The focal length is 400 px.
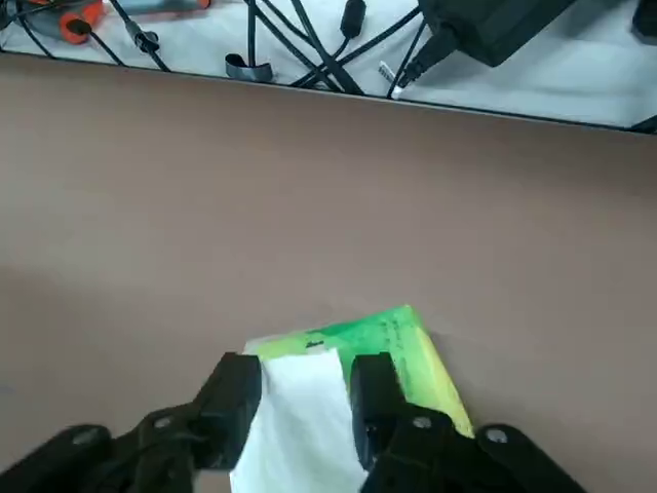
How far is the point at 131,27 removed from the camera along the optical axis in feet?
1.260

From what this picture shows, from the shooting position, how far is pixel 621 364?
206 mm

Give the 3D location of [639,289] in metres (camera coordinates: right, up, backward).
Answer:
(0.168, -0.021, -0.215)

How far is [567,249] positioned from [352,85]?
0.639ft

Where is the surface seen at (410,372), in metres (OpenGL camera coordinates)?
(0.035, -0.055, -0.178)

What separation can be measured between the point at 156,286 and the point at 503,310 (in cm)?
23.7

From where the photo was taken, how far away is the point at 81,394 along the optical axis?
0.276 meters

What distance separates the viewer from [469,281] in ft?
0.781

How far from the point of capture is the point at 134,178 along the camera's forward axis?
333mm

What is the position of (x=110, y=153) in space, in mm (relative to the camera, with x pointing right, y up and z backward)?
(-197, 86, -350)

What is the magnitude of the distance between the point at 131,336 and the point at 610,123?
0.357 m

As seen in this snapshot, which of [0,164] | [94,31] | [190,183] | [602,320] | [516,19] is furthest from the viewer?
[94,31]

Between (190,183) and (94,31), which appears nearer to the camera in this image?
(190,183)

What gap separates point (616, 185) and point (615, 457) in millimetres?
150

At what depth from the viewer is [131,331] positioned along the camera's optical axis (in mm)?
284

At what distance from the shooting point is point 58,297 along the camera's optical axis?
0.311 m

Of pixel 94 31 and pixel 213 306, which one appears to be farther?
pixel 94 31

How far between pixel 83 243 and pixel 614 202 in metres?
0.382

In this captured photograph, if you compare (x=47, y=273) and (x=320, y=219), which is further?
(x=47, y=273)

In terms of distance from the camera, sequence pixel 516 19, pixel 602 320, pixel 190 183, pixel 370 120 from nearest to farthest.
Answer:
pixel 602 320 < pixel 516 19 < pixel 370 120 < pixel 190 183

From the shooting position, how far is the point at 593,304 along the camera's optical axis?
0.715 feet

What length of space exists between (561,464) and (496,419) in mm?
35

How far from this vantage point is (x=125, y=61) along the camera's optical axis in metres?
0.396
